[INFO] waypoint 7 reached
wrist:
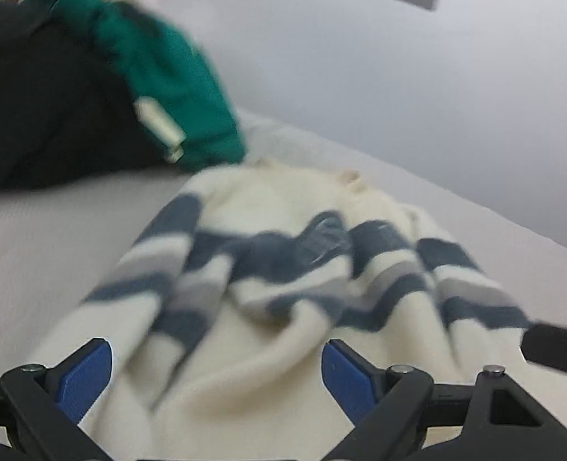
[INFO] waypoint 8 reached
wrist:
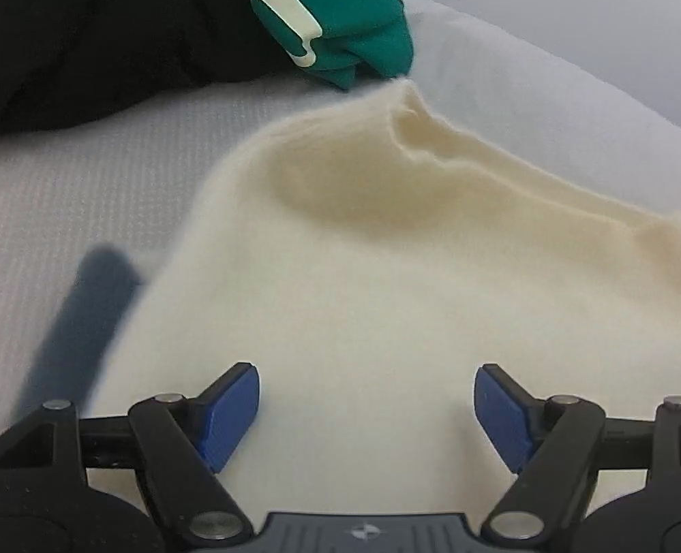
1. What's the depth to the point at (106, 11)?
Approx. 25.9 centimetres
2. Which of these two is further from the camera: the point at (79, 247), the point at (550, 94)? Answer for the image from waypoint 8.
The point at (550, 94)
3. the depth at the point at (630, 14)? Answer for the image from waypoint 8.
Approx. 120.9 centimetres
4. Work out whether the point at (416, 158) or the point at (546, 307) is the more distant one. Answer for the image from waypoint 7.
The point at (416, 158)
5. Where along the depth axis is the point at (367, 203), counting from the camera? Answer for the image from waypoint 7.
Approx. 55.6 centimetres
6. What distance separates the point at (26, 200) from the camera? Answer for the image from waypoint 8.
Approx. 25.1 centimetres
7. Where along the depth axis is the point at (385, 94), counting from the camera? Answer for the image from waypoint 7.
Approx. 170.5 centimetres
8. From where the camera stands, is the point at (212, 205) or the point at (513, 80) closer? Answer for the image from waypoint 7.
The point at (212, 205)
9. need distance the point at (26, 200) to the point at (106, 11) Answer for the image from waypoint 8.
Approx. 12.5 centimetres
